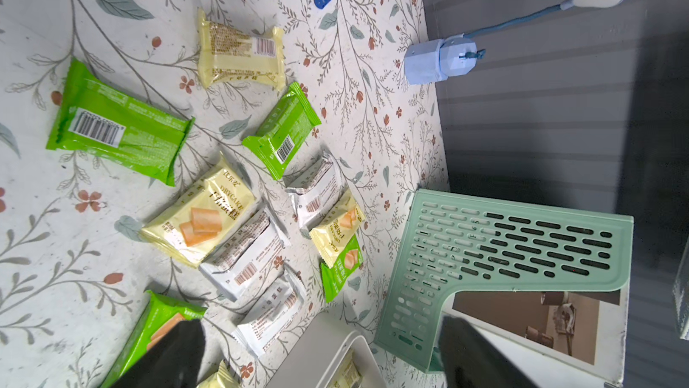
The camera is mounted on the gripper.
Q1. To place a cup beside the white packet at (280, 303) on the side away from the green packet at (110, 126), should it go left or right of the white packet at (280, 303) in the image?
A1. right

Q2. If the white packet at (280, 303) slid steadily leftward across the picture while the green packet at (110, 126) stayed put, would their side-to-side gap shrink at first?
A2. yes

Q3. In a per-half count of items, which half's total, right or left, does the pale yellow pillow-shaped foil packet at (197, 221) not add to?
A3. right

Q4. If you cropped rows off the top of the photo one at a time, which of the pale yellow pillow-shaped foil packet at (197, 221) or the green packet at (110, 126) would disappear first?
A4. the green packet

Q5. After spinning the image half a turn, is the pale yellow pillow-shaped foil packet at (197, 221) on the left-hand side?
A5. no

Q6. If a torch held at the camera lights two identical objects, which ends up lit more strongly, the green packet at (110, 126) or the white packet at (280, 303)?
A6. the green packet

